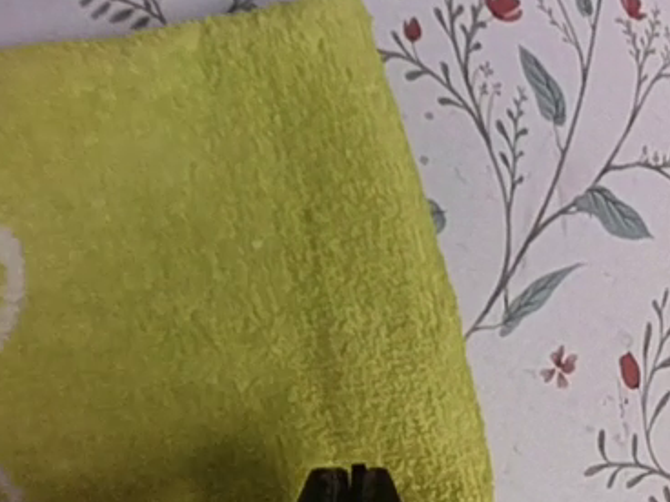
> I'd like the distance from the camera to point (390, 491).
8.7cm.
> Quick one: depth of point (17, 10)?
11.7cm.
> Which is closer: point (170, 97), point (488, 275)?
Point (170, 97).
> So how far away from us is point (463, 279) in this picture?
14.3cm.
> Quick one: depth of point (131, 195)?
11.1cm.
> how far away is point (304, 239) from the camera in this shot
11.8cm.
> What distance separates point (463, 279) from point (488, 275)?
0.7cm.
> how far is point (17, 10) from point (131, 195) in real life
5.4cm.
